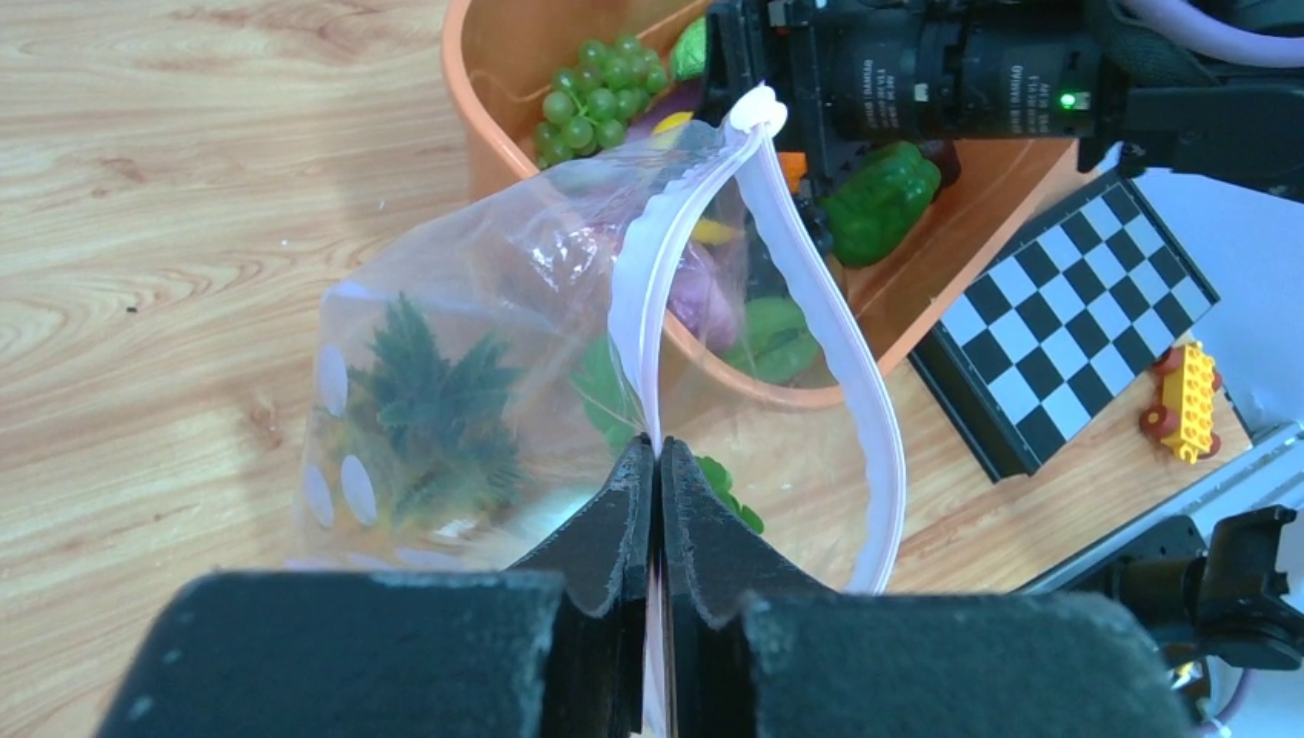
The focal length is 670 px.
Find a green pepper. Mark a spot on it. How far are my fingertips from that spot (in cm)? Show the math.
Where the fingertips would meet: pixel (657, 453), depth ≈ 14.9 cm
Green pepper: pixel (875, 206), depth ≈ 45.6 cm
Ahead = object depth - fingertip depth = 45.6 - 14.9 = 30.7 cm
Right of the fingertips ≈ 14.7 cm
Down from the fingertips ≈ -13.4 cm
Total distance = √(ahead² + right² + down²) = √(30.7² + 14.7² + (-13.4)²) = 36.6 cm
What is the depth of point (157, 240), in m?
0.392
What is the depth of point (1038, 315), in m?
0.539
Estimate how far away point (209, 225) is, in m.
0.403
